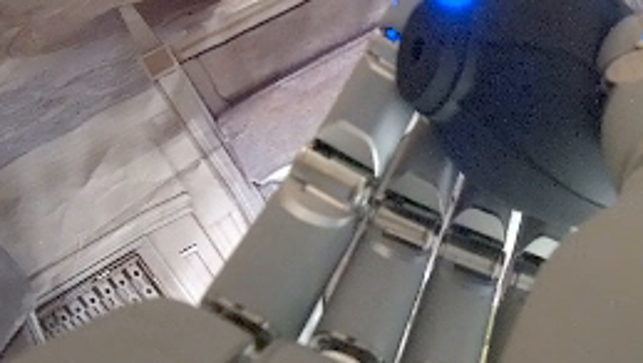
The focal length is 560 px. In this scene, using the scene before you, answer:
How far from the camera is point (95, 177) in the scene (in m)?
0.563

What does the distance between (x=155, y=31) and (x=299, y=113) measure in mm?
137

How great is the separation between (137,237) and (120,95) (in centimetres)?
11.6

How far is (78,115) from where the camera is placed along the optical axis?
567mm

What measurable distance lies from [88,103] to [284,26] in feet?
0.594

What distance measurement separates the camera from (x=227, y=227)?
58.5 cm

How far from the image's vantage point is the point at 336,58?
60.1 cm

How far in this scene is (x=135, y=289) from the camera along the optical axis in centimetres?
56.5

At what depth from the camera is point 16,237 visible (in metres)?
0.564

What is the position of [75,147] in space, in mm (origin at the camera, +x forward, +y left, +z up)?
(565, 199, 22)

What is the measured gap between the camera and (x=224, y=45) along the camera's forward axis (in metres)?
0.581

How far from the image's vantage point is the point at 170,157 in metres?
0.566

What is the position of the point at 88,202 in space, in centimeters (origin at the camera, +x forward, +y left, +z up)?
(56.2, 19.1, -2.1)

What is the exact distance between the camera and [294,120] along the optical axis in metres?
0.594

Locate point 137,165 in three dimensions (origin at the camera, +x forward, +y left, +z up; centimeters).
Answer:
(56.4, 15.2, 0.9)
